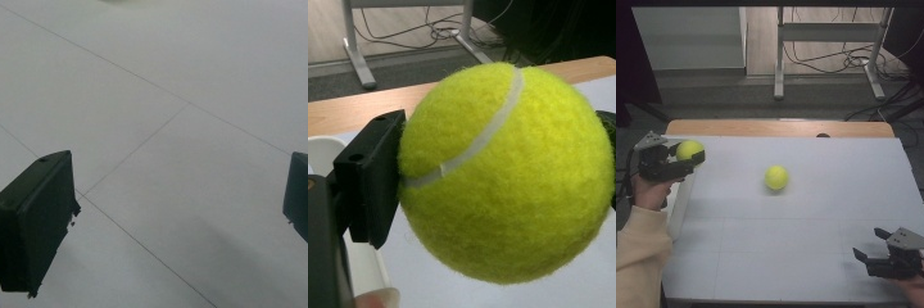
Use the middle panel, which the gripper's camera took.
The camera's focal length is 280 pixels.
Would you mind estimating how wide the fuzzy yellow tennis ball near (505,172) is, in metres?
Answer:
0.07 m, roughly.
